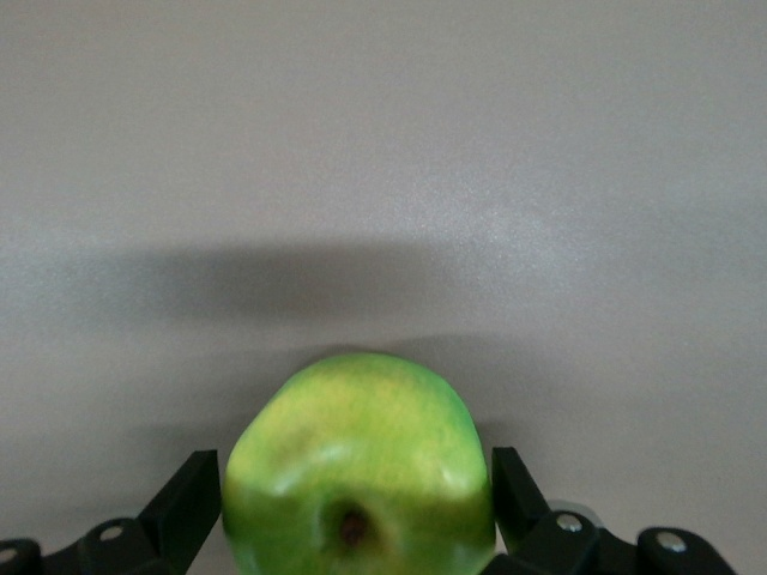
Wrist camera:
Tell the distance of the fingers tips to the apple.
1.8 inches
